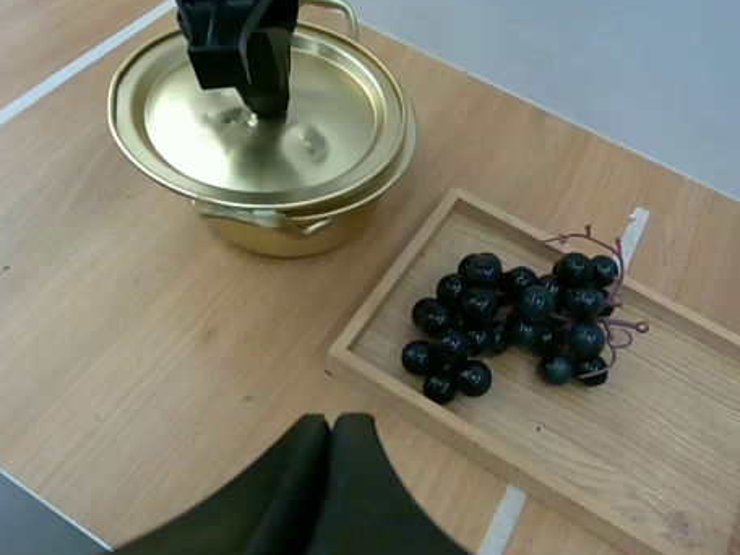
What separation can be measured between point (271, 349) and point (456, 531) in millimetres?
151

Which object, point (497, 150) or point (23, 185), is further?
point (497, 150)

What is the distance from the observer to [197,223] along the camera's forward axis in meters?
0.44

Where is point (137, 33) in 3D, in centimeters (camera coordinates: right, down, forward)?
(-19.7, -20.8, 54.3)

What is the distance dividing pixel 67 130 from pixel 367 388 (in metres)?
0.30

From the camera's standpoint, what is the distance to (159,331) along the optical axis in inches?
15.41

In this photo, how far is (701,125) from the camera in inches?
18.44

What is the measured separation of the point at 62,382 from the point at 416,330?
8.16 inches

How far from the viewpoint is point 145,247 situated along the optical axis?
1.392 ft

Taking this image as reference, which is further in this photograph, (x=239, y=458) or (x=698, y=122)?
(x=698, y=122)

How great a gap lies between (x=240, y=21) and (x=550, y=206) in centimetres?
29.5

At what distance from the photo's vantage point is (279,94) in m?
0.34

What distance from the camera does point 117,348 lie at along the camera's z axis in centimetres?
38.3

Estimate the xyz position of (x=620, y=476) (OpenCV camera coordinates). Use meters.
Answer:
(0.144, 0.114, 0.353)

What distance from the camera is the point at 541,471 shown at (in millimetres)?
338

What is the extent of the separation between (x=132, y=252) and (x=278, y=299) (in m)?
0.10

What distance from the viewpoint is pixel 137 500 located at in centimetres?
33.7

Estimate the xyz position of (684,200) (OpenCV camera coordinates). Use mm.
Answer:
(251, -62, 489)

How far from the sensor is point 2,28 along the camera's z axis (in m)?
0.53

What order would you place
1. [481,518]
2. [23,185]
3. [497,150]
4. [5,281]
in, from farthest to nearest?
[497,150] → [23,185] → [5,281] → [481,518]

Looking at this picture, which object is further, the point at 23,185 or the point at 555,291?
the point at 23,185

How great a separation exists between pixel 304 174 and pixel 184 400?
5.76 inches

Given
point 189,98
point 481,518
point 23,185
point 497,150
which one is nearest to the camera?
point 481,518
